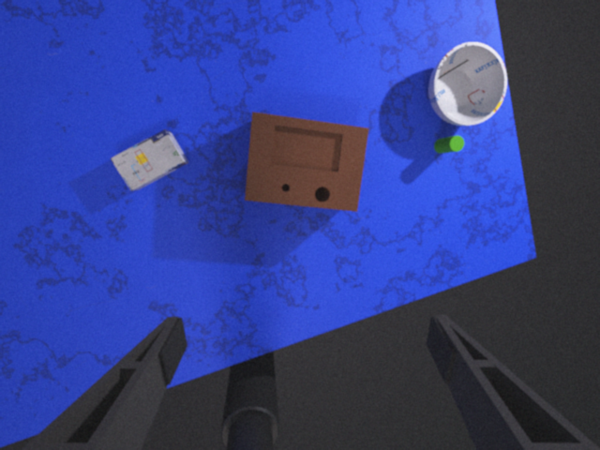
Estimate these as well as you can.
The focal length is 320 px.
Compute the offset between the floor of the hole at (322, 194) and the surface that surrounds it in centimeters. around 3 cm
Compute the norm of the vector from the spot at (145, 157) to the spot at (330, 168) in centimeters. around 23 cm
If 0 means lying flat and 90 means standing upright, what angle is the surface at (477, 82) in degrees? around 43°
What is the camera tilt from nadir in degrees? around 12°
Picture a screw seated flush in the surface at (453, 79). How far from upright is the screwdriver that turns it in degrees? around 0°
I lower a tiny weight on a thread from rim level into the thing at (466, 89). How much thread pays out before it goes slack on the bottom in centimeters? around 4 cm
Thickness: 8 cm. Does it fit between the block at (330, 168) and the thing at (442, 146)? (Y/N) Y
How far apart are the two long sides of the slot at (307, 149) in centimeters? around 5 cm
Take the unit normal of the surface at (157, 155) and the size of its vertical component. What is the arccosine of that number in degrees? around 0°
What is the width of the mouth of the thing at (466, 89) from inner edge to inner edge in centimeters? around 10 cm
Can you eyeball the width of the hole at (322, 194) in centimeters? around 2 cm
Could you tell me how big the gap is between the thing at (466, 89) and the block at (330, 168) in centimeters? around 10 cm
